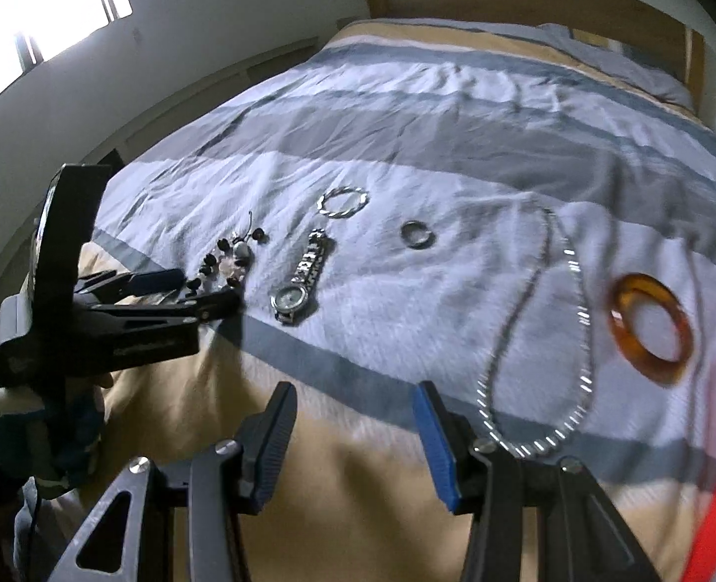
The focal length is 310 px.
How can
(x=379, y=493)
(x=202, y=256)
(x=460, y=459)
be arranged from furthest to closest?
(x=202, y=256)
(x=379, y=493)
(x=460, y=459)

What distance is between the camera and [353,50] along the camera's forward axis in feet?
2.875

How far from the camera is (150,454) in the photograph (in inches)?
5.13

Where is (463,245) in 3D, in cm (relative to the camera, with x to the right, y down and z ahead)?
(6.7, -3.0, 18.7)

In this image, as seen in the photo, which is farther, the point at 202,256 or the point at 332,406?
the point at 202,256

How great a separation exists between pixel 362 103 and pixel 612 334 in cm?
44.5

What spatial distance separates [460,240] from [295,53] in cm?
197.9

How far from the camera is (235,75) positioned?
1207mm

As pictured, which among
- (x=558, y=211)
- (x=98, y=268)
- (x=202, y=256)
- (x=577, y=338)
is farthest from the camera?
(x=98, y=268)

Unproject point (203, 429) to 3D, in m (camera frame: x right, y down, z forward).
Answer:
(-0.085, 0.075, 0.140)

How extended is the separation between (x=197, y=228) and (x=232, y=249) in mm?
69

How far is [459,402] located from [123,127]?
1.450 metres

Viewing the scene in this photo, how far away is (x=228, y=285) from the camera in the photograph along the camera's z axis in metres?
0.205

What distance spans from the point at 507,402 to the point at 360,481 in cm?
7.5

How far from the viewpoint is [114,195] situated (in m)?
0.437

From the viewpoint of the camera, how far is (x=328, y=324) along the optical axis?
0.170 meters

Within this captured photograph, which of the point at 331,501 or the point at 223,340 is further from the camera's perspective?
the point at 223,340

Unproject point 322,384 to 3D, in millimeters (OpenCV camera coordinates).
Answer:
(-18, 47, 148)

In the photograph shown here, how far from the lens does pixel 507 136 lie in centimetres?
27.7

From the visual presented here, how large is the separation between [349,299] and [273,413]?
9.6cm

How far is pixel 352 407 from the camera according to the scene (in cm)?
13.7

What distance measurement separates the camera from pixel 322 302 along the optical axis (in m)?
0.181
